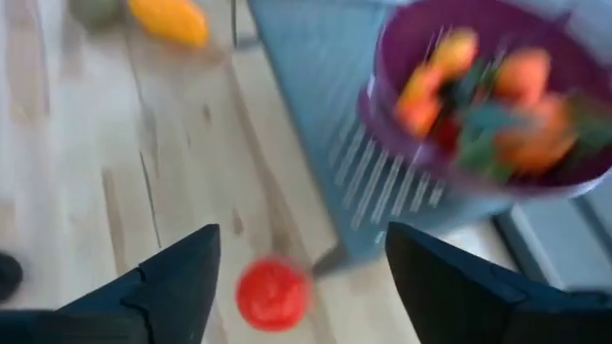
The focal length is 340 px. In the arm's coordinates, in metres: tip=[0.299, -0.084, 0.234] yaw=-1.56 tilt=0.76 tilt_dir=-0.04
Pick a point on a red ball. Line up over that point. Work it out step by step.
Red ball: at (275, 284)
Spot straight below the gripper: (282, 291)
Error right in the image ≈ -0.005 m
Error up in the image ≈ 0.005 m
Image right, in the arm's axes = (cos(yaw), sin(yaw)) = (cos(-1.56), sin(-1.56)) = (0.011, -1.000)
Image up, in the arm's axes = (-sin(yaw), cos(yaw)) = (1.000, 0.011)
Move = error right · image right + error up · image up = -0.005 · (0.011, -1.000) + 0.005 · (1.000, 0.011) = (0.005, 0.005) m
Goal = tip + move = (0.299, -0.084) + (0.005, 0.005) = (0.304, -0.079) m
Length of the move = √(0.005² + 0.005²) = 0.007 m
Lined up before moving (within 0.02 m)? 0.007 < 0.02, so yes
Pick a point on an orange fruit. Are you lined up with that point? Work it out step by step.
Orange fruit: at (172, 19)
Spot straight below the gripper: (282, 291)
Error right in the image ≈ -0.128 m
Error up in the image ≈ 0.313 m
Image right, in the arm's axes = (cos(yaw), sin(yaw)) = (cos(-1.56), sin(-1.56)) = (0.011, -1.000)
Image up, in the arm's axes = (-sin(yaw), cos(yaw)) = (1.000, 0.011)
Move = error right · image right + error up · image up = -0.128 · (0.011, -1.000) + 0.313 · (1.000, 0.011) = (0.312, 0.131) m
Goal = tip + move = (0.299, -0.084) + (0.312, 0.131) = (0.611, 0.047) m
Length of the move = √(0.312² + 0.131²) = 0.338 m
Lined up (within 0.02 m)? 0.338 ≥ 0.02, so no
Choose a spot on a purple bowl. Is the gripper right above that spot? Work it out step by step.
Purple bowl: at (516, 29)
Spot straight below the gripper: (282, 291)
Error right in the image ≈ 0.159 m
Error up in the image ≈ 0.164 m
Image right, in the arm's axes = (cos(yaw), sin(yaw)) = (cos(-1.56), sin(-1.56)) = (0.011, -1.000)
Image up, in the arm's axes = (-sin(yaw), cos(yaw)) = (1.000, 0.011)
Move = error right · image right + error up · image up = 0.159 · (0.011, -1.000) + 0.164 · (1.000, 0.011) = (0.166, -0.157) m
Goal = tip + move = (0.299, -0.084) + (0.166, -0.157) = (0.465, -0.241) m
Length of the move = √(0.166² + (-0.157)²) = 0.228 m
Lined up (within 0.02 m)? 0.228 ≥ 0.02, so no
